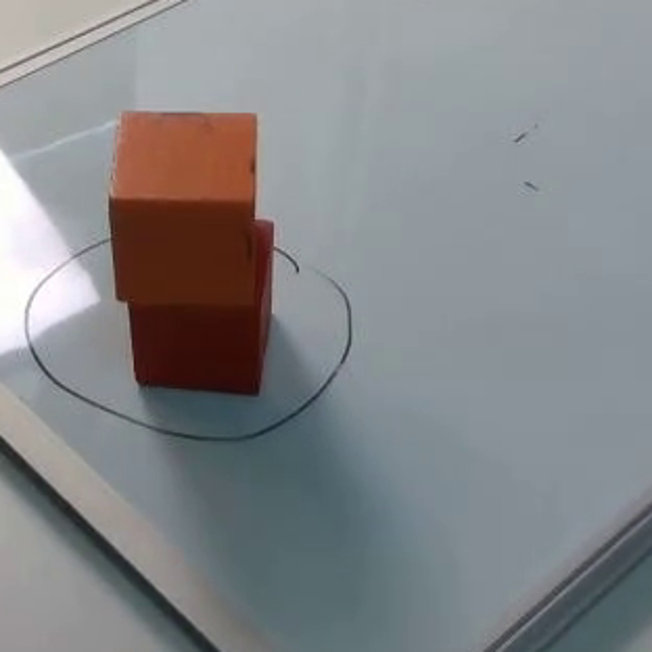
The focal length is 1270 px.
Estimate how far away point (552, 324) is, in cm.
53.1
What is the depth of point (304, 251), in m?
0.561
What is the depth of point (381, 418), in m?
0.498
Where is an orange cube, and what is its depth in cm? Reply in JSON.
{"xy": [187, 205], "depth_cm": 43.1}
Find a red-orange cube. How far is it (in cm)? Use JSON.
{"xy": [203, 339], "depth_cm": 48.2}
